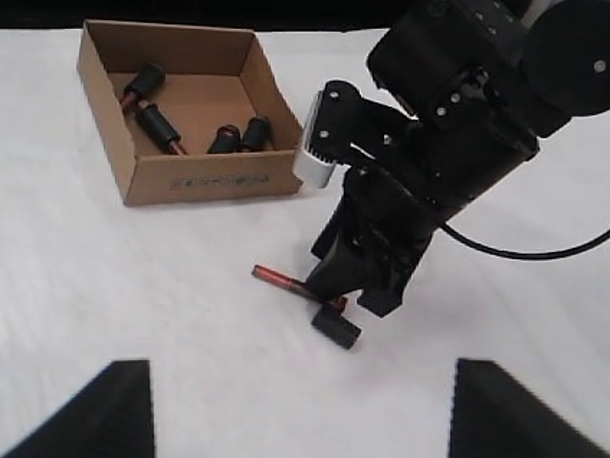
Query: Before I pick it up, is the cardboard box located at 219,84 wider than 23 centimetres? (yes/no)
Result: no
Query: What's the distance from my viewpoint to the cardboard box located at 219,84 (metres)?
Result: That's 0.641 metres.
